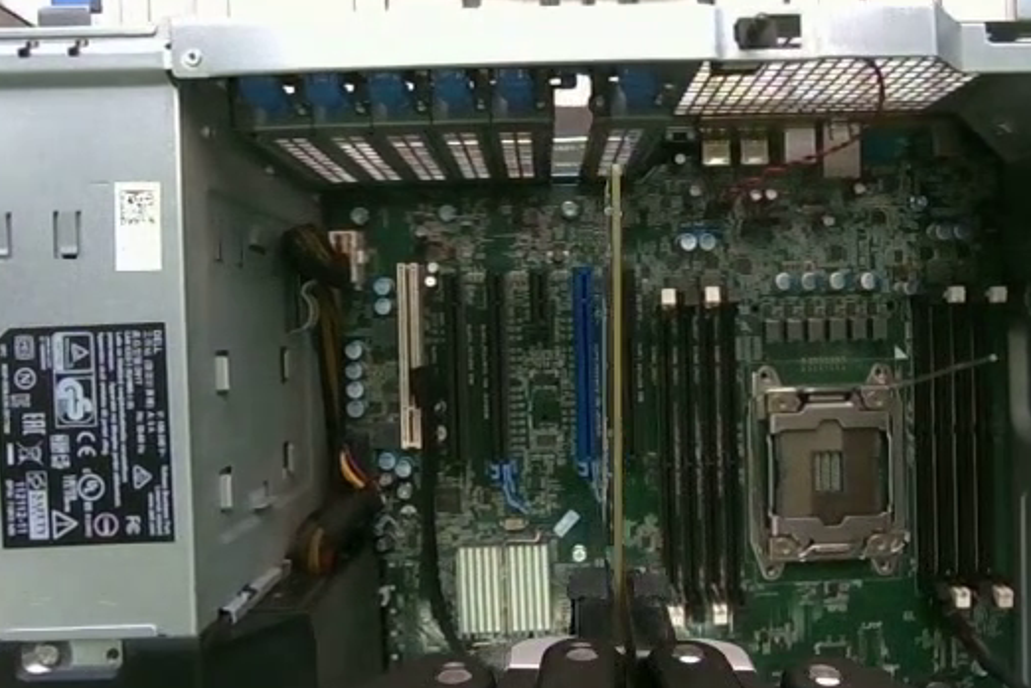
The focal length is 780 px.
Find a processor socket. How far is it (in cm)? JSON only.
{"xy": [828, 445], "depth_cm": 37.8}
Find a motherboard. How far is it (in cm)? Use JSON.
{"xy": [806, 402], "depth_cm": 37.8}
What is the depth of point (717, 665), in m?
0.106
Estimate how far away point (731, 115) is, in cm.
34.3
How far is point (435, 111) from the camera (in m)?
0.266
